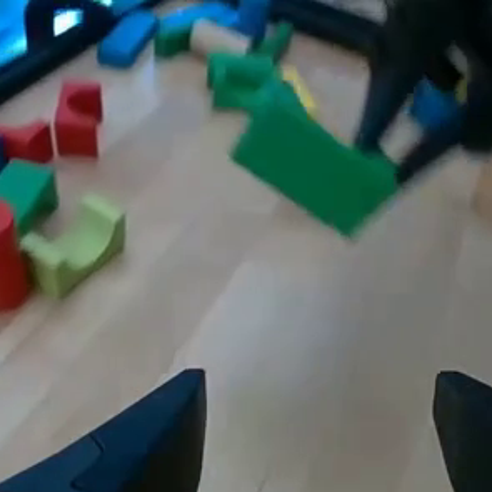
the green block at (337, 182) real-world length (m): 0.059
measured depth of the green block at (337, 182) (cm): 20.9
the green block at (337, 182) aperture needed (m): 0.029
